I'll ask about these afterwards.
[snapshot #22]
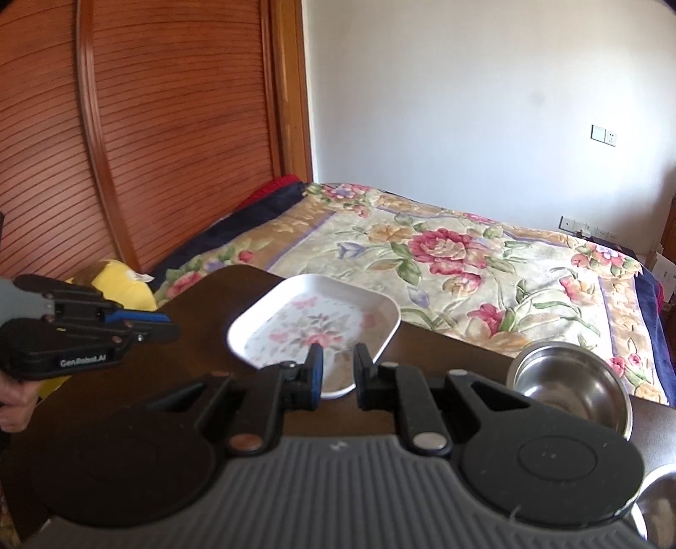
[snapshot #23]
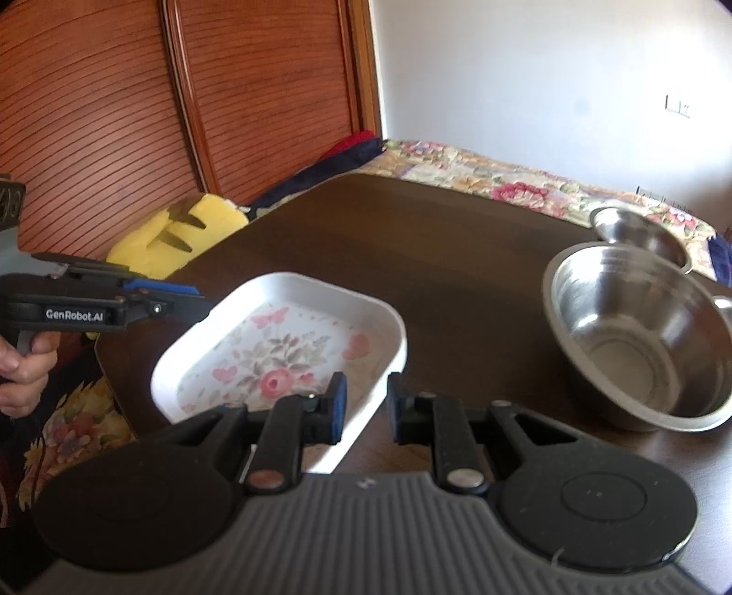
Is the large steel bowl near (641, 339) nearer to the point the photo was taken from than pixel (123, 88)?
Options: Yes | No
Yes
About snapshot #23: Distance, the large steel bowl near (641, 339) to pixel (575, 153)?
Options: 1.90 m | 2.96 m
1.90 m
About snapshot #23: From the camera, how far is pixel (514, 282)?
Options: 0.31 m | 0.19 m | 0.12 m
0.31 m
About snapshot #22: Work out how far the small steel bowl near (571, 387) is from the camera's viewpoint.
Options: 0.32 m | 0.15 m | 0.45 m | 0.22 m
0.22 m
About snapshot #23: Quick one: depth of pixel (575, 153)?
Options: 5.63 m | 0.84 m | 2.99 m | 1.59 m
1.59 m
